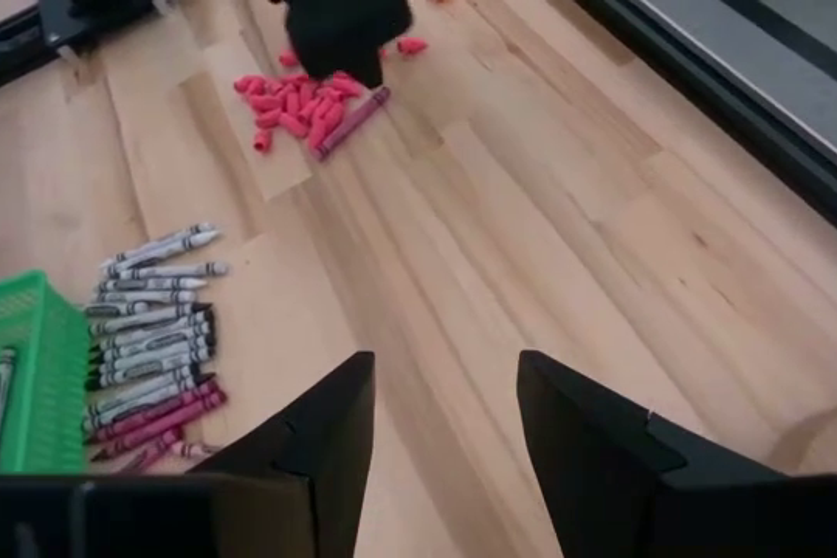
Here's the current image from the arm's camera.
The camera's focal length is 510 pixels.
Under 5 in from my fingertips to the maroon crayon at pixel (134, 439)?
No.
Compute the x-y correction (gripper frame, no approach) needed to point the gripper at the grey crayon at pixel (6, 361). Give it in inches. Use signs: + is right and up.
(-11.4, -4.7)
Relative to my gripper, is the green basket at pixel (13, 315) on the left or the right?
left
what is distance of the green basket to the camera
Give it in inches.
13.3
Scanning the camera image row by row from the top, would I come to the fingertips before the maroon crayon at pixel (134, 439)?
Yes.
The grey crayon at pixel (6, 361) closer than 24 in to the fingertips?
Yes.
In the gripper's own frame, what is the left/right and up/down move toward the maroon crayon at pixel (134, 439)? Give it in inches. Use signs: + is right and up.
(-7.0, -5.7)
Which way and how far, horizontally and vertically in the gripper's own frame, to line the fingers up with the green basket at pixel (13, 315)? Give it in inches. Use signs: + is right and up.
(-10.8, -3.3)
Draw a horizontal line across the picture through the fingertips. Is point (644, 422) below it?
Yes.
